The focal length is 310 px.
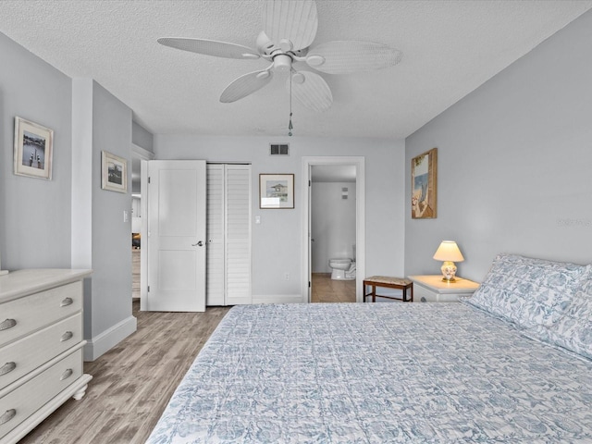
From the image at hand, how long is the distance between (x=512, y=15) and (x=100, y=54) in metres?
2.73

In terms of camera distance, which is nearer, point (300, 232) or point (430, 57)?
point (430, 57)

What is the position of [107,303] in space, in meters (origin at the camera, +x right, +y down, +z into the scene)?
(-1.80, 0.78, 2.96)

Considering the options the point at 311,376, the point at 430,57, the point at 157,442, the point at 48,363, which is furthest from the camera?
the point at 430,57

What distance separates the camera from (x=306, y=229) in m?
4.42

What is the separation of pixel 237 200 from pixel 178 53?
2399 mm

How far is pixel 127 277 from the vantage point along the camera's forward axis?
10.9 feet

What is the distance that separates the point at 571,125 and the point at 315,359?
6.78 feet

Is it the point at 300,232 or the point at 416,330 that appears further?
the point at 300,232

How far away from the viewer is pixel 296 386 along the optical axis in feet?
3.71

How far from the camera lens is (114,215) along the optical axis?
306 centimetres

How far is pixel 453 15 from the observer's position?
181cm

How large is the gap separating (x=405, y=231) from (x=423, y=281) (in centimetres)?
171

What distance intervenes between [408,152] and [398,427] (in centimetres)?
409

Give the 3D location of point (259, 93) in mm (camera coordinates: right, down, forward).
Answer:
(-348, -1221, 2951)

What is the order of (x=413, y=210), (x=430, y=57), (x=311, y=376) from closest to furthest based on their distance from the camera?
(x=311, y=376)
(x=430, y=57)
(x=413, y=210)

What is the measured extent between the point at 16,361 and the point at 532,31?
354 centimetres

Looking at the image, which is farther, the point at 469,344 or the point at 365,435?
the point at 469,344

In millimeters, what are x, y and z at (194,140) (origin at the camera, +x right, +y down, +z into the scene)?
(-1440, -1164, 4402)

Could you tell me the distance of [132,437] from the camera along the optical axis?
176 centimetres

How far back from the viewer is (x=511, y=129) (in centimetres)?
239

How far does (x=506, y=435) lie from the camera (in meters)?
0.87

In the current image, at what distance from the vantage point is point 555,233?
2.00m
